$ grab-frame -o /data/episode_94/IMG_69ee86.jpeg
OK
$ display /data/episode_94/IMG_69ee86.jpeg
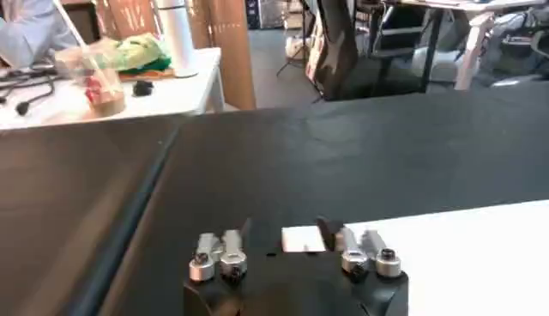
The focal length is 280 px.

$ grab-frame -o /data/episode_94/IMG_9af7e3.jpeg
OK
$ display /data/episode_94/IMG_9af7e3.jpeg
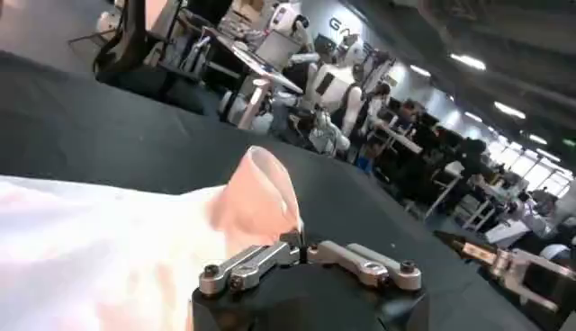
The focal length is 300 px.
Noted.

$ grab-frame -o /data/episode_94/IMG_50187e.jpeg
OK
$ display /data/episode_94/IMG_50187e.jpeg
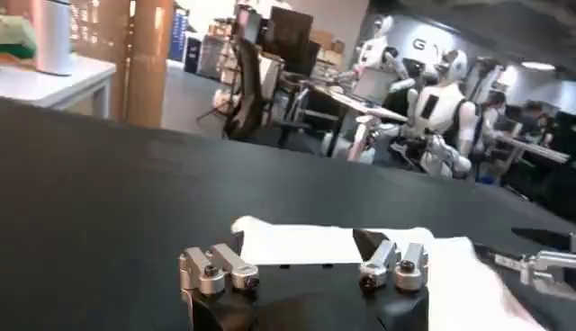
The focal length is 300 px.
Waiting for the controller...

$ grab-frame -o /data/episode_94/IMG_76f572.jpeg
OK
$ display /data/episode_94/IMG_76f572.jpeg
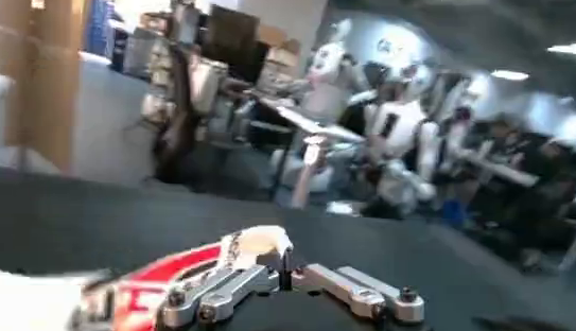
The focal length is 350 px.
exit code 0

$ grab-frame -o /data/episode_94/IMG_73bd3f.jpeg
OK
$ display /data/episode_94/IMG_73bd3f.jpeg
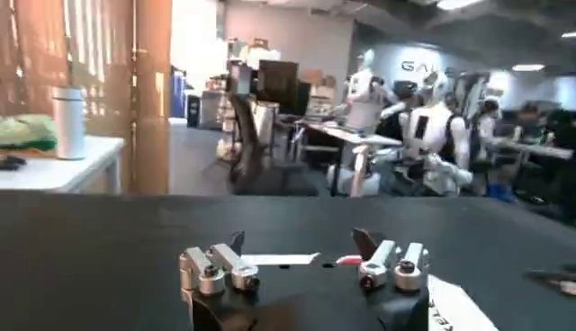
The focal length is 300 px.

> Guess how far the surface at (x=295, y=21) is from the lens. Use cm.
~579.5 centimeters
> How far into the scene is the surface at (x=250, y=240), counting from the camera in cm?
~50.0 centimeters
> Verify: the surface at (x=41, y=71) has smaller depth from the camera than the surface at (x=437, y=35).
Yes
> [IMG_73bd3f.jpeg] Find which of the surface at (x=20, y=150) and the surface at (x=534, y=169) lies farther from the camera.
The surface at (x=534, y=169)
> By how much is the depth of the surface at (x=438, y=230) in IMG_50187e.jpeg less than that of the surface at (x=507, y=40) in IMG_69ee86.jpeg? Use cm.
211.6 centimeters
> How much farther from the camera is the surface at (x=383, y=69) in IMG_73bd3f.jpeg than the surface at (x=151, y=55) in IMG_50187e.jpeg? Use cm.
392.0 centimeters
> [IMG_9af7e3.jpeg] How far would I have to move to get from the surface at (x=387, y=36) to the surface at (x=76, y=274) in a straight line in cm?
~658.1 centimeters
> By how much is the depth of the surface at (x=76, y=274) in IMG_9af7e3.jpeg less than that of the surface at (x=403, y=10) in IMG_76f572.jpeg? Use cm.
581.8 centimeters
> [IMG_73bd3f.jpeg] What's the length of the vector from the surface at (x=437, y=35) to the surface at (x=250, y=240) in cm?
~648.1 centimeters
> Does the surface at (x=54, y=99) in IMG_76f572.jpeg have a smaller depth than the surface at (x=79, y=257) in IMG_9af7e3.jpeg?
No
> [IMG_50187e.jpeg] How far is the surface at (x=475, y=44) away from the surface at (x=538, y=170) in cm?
~351.5 centimeters
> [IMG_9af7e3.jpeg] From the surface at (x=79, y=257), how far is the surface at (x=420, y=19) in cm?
~683.0 centimeters
